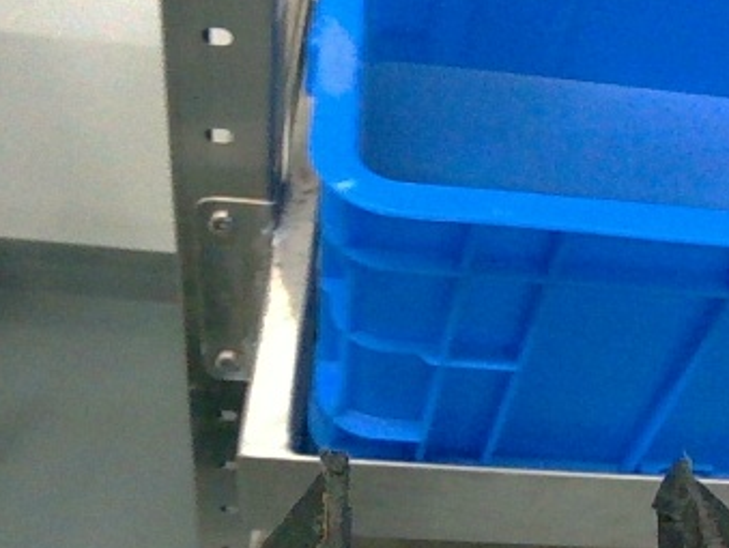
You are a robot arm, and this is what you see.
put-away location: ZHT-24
[request] depth from camera for the blue box at (693, 351)
No need to be exact.
[reply] 30 cm
[request] Quick one: depth of pixel (250, 448)? No need to be exact.
[reply] 35 cm
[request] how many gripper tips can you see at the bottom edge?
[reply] there are two gripper tips.
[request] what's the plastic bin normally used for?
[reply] storing and carrying things
[request] Which one is farther, camera-wise: pixel (598, 450) or pixel (319, 525)?
[reply] pixel (598, 450)
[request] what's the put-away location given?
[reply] the put-away location is ZHT-24.
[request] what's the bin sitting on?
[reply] it's sitting on a metal shelf or rack.
[request] Need depth of pixel (517, 65) from the camera. No need to be exact.
[reply] 57 cm
